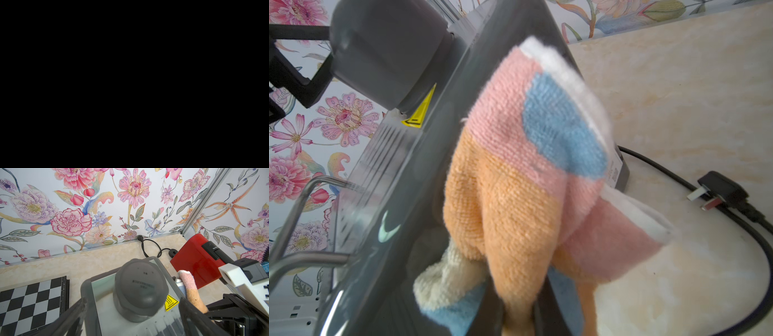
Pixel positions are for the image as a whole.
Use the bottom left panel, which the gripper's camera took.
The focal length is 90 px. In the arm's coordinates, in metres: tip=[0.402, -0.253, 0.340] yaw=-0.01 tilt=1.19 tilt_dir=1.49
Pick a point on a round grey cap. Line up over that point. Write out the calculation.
Round grey cap: pixel (139, 291)
Spot straight below the gripper: (131, 306)
Offset right in the picture ~ 0.008 m
Offset up in the picture ~ 0.013 m
Picture right, in the arm's axes = (cos(yaw), sin(yaw)) = (cos(-0.01), sin(-0.01)) = (1.000, -0.010)
Picture up, in the arm's axes = (-sin(yaw), cos(yaw)) = (0.010, 1.000)
Move = offset right * picture right + offset up * picture up = 0.008 * (1.000, -0.010) + 0.013 * (0.010, 1.000) = (0.008, 0.013) m
New position = tip + move = (0.402, -0.253) + (0.008, 0.013) = (0.410, -0.240) m
Distance to move = sqrt(0.008**2 + 0.013**2) = 0.015 m
Lined up to begin with (within 0.02 m)? 0.015 < 0.02, so yes
